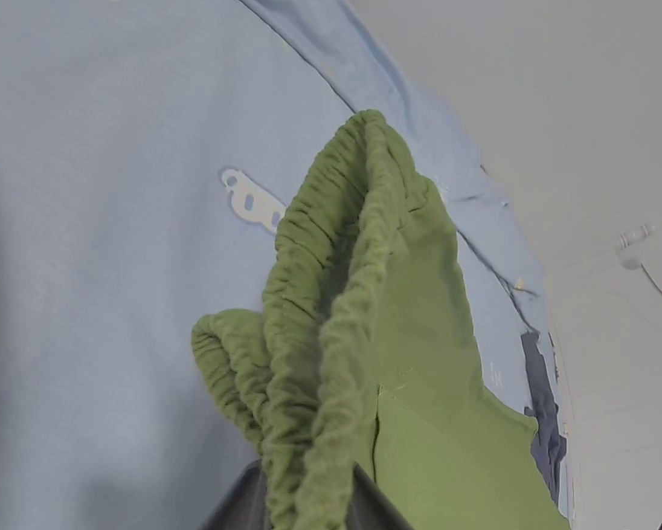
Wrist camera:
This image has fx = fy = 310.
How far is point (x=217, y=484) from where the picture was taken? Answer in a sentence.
Point (x=217, y=484) sits 10.0 cm from the camera.
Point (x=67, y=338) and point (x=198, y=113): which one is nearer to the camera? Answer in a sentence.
Between point (x=67, y=338) and point (x=198, y=113), the one more in the foreground is point (x=67, y=338).
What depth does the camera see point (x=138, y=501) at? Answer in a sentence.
Looking through the camera, point (x=138, y=501) is about 7.7 cm away.
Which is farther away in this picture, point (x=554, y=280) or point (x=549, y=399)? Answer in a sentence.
Comparing how far point (x=554, y=280) and point (x=549, y=399) are from the camera, the farther is point (x=554, y=280).
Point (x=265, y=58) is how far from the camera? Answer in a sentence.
Seen from the camera, point (x=265, y=58) lies at a depth of 28.4 cm.
